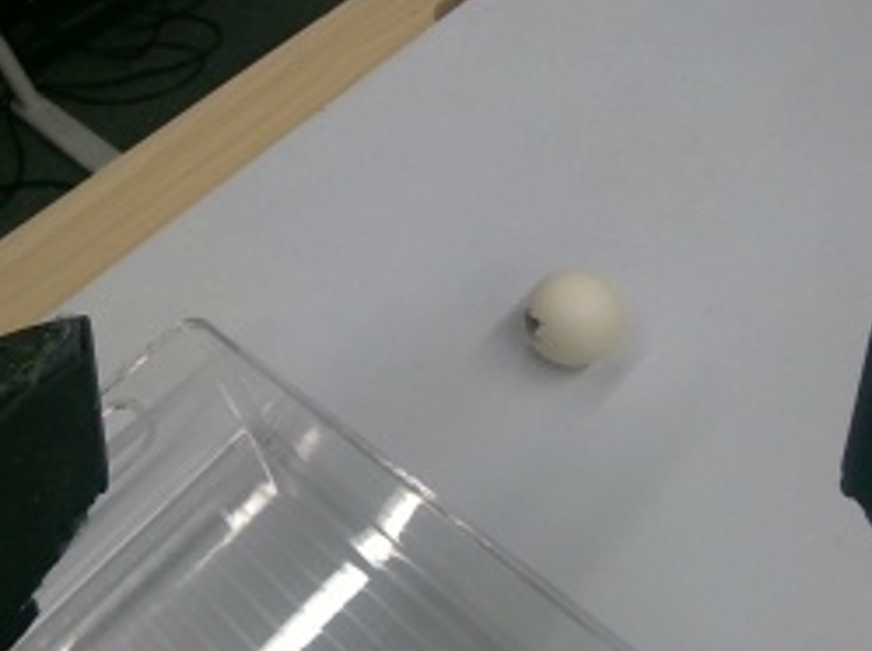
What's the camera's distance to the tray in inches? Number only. 11.5
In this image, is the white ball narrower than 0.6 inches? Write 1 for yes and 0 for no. 0
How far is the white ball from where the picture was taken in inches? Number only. 12.0
